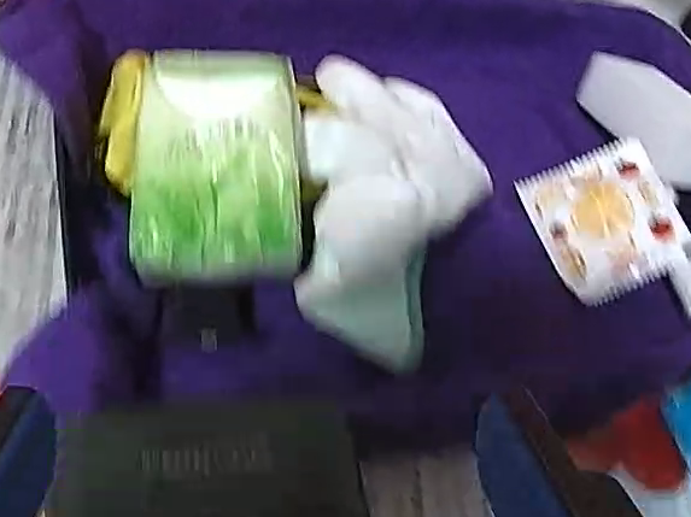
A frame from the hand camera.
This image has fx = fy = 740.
<question>What depth direction, closer to the camera or farther from it, takes the purple cloth at (501, 64) to the green tissue pack?</question>
<answer>Closer</answer>
<question>Which way, right or left, should the patterned sachet be shifted to be centred horizontally in the image?</question>
<answer>Left</answer>
<question>To get to the patterned sachet, does the purple cloth at (501, 64) need to travel up or down in the frame?</question>
<answer>Down</answer>
<question>Is the width of the green tissue pack too great for fingers that open to 100 mm?</question>
<answer>No</answer>
